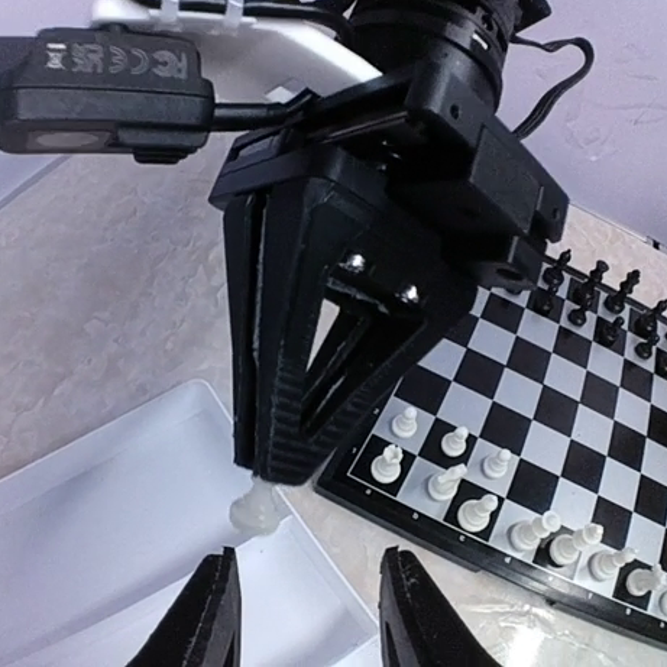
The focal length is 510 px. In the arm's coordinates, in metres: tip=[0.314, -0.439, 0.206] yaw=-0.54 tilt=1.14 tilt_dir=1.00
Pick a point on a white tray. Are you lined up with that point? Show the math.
White tray: at (55, 566)
Spot straight below the gripper: (290, 636)
Gap right in the picture ≈ -0.141 m
Gap up in the picture ≈ 0.032 m
Picture right, in the arm's axes = (cos(yaw), sin(yaw)) = (cos(-0.54), sin(-0.54)) = (0.858, -0.514)
Picture up, in the arm's axes = (-sin(yaw), cos(yaw)) = (0.514, 0.858)
Move = gap right × picture right + gap up × picture up = -0.141 × (0.858, -0.514) + 0.032 × (0.514, 0.858) = (-0.105, 0.100) m
New position = tip + move = (0.314, -0.439) + (-0.105, 0.100) = (0.209, -0.339) m
Distance to move = √((-0.105)² + 0.100²) = 0.145 m
Lined up (within 0.02 m)? 0.145 ≥ 0.02, so no
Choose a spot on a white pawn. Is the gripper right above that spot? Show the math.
White pawn: at (472, 511)
Spot straight below the gripper: (290, 636)
Gap right in the picture ≈ 0.106 m
Gap up in the picture ≈ 0.064 m
Picture right, in the arm's axes = (cos(yaw), sin(yaw)) = (cos(-0.54), sin(-0.54)) = (0.858, -0.514)
Picture up, in the arm's axes = (-sin(yaw), cos(yaw)) = (0.514, 0.858)
Move = gap right × picture right + gap up × picture up = 0.106 × (0.858, -0.514) + 0.064 × (0.514, 0.858) = (0.124, 0.000) m
New position = tip + move = (0.314, -0.439) + (0.124, 0.000) = (0.438, -0.439) m
Distance to move = √(0.124² + 0.000²) = 0.124 m
Lined up (within 0.02 m)? 0.124 ≥ 0.02, so no
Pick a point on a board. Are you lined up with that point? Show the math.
Board: at (611, 442)
Spot straight below the gripper: (290, 636)
Gap right in the picture ≈ 0.228 m
Gap up in the picture ≈ 0.105 m
Picture right, in the arm's axes = (cos(yaw), sin(yaw)) = (cos(-0.54), sin(-0.54)) = (0.858, -0.514)
Picture up, in the arm's axes = (-sin(yaw), cos(yaw)) = (0.514, 0.858)
Move = gap right × picture right + gap up × picture up = 0.228 × (0.858, -0.514) + 0.105 × (0.514, 0.858) = (0.250, -0.027) m
New position = tip + move = (0.314, -0.439) + (0.250, -0.027) = (0.564, -0.466) m
Distance to move = √(0.250² + (-0.027)²) = 0.251 m
Lined up (within 0.02 m)? 0.251 ≥ 0.02, so no
